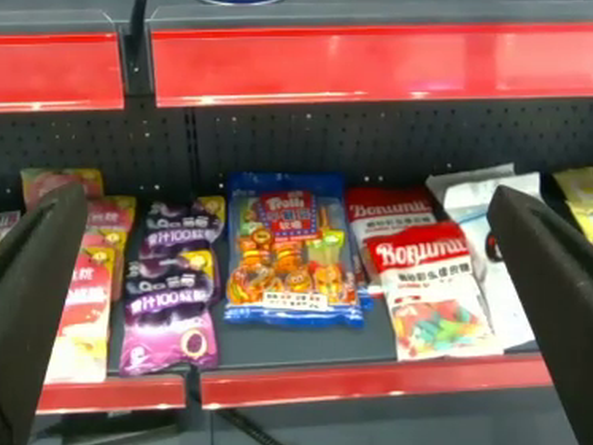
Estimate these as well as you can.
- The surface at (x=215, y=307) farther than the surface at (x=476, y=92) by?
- 12.2 in
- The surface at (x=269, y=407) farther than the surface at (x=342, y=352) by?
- 12.8 in
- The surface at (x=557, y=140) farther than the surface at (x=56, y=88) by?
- 20.4 in
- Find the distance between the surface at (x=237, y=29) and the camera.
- 10.6 in
